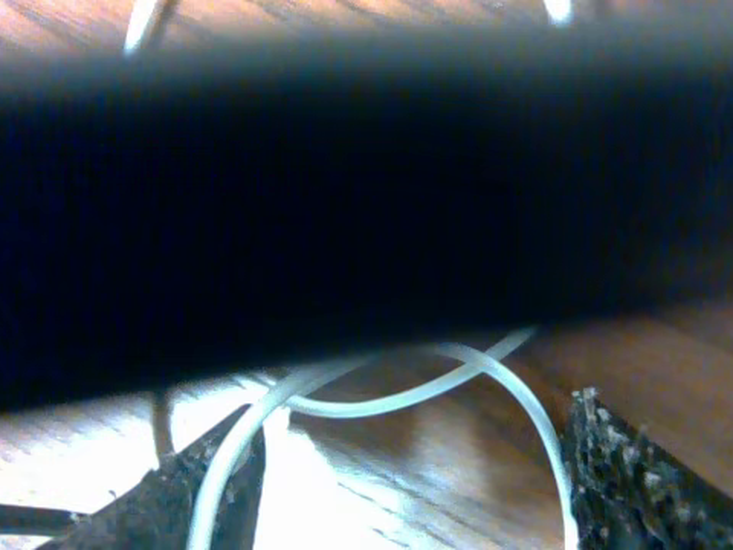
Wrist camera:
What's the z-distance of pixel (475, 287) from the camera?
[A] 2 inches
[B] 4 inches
B

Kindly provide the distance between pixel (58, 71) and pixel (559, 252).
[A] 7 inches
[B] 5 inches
B

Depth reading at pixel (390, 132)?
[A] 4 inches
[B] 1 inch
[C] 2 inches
A

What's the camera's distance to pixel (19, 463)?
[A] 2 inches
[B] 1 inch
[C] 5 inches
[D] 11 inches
C

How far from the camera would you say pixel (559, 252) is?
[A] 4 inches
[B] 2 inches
A

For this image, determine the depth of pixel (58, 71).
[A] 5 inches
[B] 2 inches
A

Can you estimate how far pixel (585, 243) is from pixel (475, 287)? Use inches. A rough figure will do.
1 inch.

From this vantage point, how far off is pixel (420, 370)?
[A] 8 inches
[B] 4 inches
B

